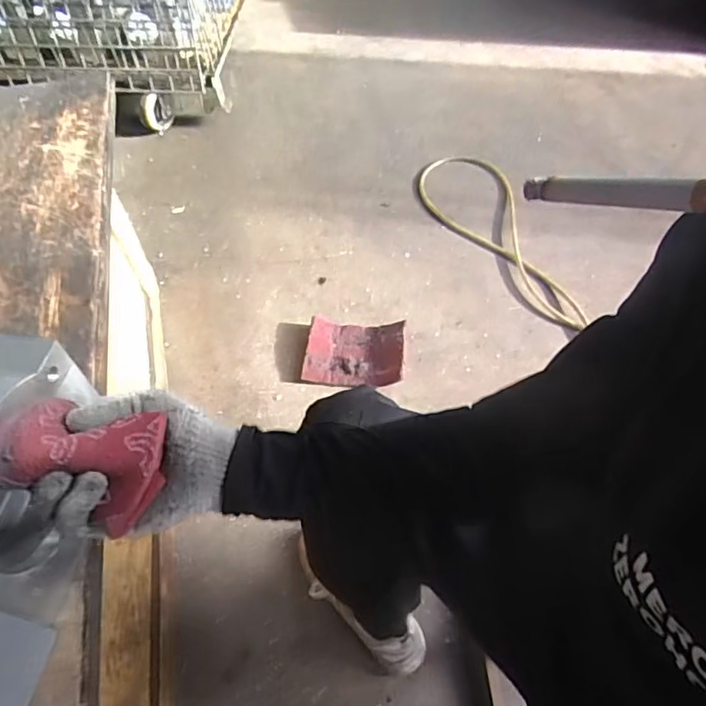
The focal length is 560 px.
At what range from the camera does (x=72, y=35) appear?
1340 millimetres

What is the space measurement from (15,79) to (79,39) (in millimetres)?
231

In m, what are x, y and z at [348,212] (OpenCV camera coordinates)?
(-0.010, -0.347, 1.369)

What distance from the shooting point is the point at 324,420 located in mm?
562

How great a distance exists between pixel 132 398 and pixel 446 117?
4.617 feet

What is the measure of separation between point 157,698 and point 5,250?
2.061 ft

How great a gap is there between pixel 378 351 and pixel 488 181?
601mm

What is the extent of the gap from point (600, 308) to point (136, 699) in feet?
3.590

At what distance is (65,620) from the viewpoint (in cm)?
43.6

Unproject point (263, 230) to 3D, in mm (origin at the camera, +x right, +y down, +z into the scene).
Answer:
(-216, -296, 1344)

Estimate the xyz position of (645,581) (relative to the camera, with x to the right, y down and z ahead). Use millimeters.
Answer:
(138, 107, 261)

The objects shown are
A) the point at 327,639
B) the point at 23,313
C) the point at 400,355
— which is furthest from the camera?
the point at 400,355

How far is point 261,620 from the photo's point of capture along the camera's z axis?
88.0cm

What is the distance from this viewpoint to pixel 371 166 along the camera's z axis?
4.804 feet

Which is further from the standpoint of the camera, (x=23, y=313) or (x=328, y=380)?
(x=328, y=380)

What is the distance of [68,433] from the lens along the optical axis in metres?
0.379

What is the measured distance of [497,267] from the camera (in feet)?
4.136

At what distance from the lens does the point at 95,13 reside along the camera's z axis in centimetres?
130.1

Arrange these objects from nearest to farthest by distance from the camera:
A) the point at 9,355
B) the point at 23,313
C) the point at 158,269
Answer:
the point at 9,355 < the point at 23,313 < the point at 158,269

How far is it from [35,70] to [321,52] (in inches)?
32.38

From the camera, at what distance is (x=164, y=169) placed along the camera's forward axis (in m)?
1.459

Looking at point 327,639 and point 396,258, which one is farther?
point 396,258
